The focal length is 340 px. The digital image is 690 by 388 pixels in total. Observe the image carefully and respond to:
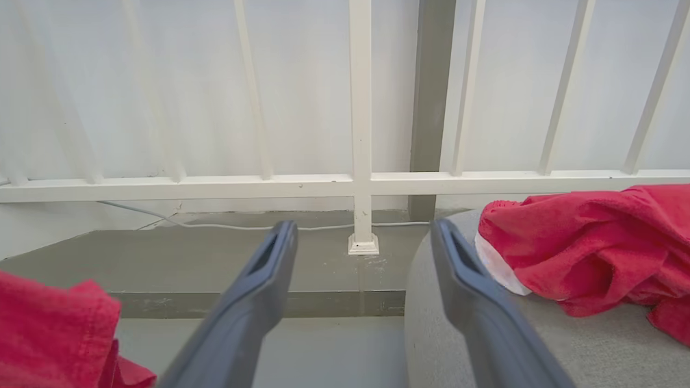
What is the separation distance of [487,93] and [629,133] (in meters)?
0.42

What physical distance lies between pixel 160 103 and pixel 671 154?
1.29 m

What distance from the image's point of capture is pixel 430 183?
71.6cm

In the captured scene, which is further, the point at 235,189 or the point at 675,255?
the point at 235,189

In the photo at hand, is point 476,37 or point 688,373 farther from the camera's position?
point 476,37

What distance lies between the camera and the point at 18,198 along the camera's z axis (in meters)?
0.76

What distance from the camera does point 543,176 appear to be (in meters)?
0.70

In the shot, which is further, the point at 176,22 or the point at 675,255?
the point at 176,22

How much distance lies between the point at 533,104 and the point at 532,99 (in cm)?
1.4

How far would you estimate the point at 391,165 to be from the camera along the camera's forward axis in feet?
3.29

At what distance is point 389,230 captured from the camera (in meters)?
0.88

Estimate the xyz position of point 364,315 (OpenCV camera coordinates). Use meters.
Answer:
(0.041, 0.259, 0.704)

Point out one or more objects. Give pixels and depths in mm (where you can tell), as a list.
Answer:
- white railing (359,176): 716 mm
- grey seat (599,381): 215 mm
- held garment (3,348)

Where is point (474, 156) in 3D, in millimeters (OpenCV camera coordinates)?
(358, -104, 927)

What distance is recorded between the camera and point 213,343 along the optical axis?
0.07 m

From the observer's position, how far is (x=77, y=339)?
204 millimetres

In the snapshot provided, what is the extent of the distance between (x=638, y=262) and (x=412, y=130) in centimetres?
74.8

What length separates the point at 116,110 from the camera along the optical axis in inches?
36.33
